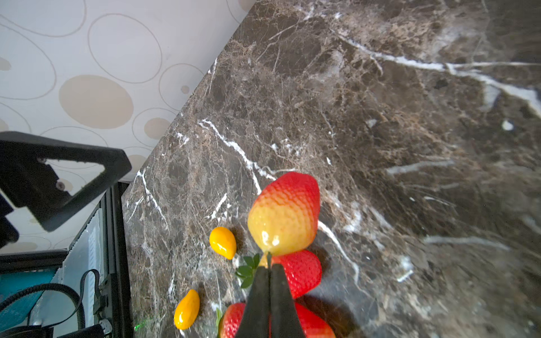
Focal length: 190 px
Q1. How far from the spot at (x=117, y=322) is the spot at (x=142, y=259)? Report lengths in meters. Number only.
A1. 0.097

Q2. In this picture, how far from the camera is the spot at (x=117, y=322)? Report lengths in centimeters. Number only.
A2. 31.7

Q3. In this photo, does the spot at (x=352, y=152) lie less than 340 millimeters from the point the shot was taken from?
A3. Yes.

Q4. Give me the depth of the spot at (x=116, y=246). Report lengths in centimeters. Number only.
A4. 39.2

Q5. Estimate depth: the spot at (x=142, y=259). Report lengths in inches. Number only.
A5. 13.1

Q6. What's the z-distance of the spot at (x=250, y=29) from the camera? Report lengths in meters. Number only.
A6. 0.315

